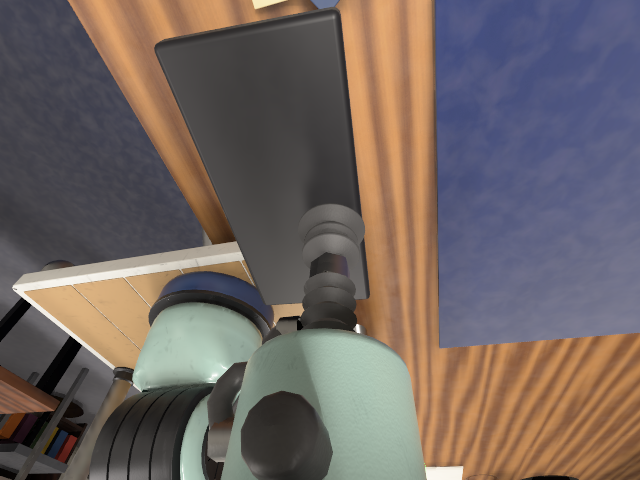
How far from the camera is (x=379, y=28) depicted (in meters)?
0.459

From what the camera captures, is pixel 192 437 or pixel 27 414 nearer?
pixel 192 437

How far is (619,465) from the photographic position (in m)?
1.530

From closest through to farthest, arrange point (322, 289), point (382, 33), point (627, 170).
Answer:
point (322, 289)
point (382, 33)
point (627, 170)

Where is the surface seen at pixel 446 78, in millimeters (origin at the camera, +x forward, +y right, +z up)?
(483, 181, 231)

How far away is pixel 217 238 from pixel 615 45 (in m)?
0.721

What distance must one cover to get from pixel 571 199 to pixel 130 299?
760 mm

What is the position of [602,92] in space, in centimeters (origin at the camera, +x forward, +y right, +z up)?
(48.5, 40.7, 21.2)

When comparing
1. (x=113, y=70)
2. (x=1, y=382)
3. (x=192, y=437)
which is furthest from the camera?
(x=1, y=382)

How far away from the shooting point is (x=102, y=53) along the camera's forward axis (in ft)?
1.627

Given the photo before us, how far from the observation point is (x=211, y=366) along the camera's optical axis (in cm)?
38.6

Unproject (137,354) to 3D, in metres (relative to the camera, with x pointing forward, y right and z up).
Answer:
(0.613, -0.332, -0.208)

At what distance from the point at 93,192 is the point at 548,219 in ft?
5.811

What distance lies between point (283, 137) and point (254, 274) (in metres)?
0.064

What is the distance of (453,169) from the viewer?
0.577 m

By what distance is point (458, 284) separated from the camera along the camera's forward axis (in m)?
0.767

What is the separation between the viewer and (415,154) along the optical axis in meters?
0.578

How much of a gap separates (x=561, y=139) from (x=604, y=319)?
0.555 m

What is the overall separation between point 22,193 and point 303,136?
6.771 ft

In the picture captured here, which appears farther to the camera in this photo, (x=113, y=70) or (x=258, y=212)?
(x=113, y=70)

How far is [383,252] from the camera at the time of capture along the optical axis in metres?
0.732

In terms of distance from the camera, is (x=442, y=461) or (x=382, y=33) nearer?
(x=382, y=33)

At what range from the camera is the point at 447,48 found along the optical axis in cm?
45.8
